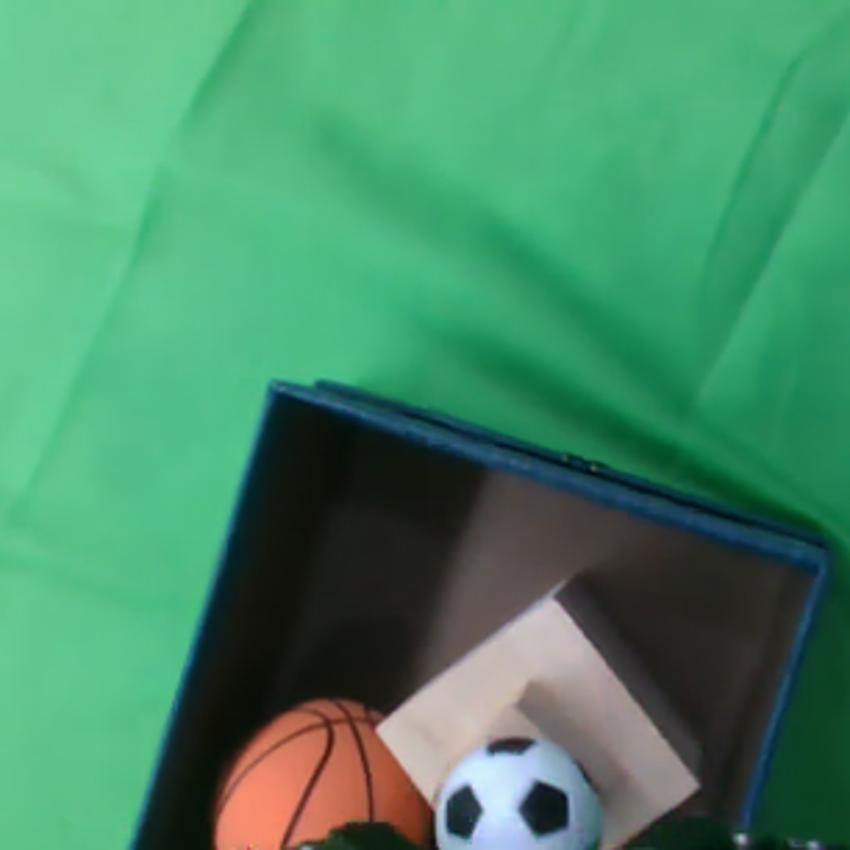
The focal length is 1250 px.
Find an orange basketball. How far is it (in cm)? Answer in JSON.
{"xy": [312, 779], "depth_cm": 32.8}
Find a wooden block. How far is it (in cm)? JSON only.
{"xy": [554, 681], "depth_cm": 31.5}
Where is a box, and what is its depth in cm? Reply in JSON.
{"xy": [412, 526], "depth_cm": 38.2}
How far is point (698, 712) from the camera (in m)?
0.374
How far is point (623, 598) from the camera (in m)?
0.375
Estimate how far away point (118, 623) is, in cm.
39.7
